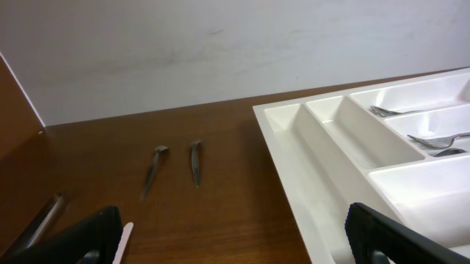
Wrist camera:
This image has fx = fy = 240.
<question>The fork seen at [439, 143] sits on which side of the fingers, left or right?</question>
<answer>It's right for the fork seen at [439, 143].</answer>
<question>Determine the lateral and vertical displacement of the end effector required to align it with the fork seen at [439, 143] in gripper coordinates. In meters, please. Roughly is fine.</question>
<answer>Move 0.31 m to the right and 0.10 m down.</answer>
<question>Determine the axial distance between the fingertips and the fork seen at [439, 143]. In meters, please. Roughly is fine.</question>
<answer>That'd be 0.24 m.</answer>
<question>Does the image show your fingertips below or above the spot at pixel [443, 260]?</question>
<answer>The fingertips appear above the spot at pixel [443, 260] in the image.</answer>
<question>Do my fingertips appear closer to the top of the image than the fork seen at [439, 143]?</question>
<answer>No.</answer>
